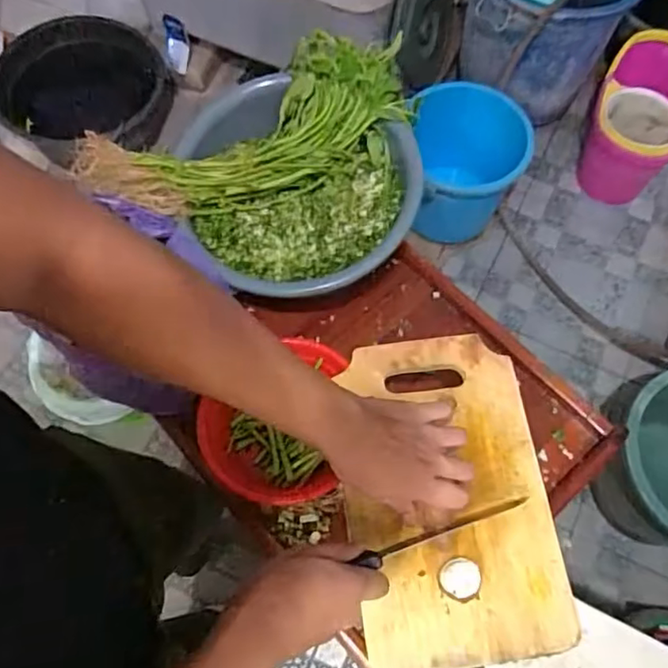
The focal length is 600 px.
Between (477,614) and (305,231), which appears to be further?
(305,231)

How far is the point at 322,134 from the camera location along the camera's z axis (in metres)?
0.782

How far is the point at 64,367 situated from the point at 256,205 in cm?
63.5

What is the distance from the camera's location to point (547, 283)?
1.512 m

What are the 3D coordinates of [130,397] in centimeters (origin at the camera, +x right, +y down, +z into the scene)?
(-24.7, 7.8, 74.4)

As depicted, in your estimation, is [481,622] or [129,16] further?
[129,16]

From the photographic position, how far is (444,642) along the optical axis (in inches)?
19.29

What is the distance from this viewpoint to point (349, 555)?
0.458 meters

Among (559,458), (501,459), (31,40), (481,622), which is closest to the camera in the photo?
(481,622)

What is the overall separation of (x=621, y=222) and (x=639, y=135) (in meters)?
0.230

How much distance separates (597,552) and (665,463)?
24.6 cm

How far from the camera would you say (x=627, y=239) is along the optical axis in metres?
1.542

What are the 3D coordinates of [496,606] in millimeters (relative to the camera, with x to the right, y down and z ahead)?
(139, 234, 502)

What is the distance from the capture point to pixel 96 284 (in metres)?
0.307

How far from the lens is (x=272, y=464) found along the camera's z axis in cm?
74.1

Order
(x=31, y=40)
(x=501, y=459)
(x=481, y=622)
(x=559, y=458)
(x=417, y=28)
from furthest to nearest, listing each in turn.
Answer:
(x=31, y=40) → (x=417, y=28) → (x=559, y=458) → (x=501, y=459) → (x=481, y=622)

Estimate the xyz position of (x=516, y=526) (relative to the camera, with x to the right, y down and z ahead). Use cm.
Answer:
(16.4, 17.3, 52.8)

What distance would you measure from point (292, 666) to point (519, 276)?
1.031 m

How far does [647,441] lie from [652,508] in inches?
11.76

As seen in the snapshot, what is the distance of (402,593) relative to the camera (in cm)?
50.3

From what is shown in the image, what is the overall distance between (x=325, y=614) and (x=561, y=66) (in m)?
1.463

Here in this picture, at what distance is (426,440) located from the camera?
0.494 m
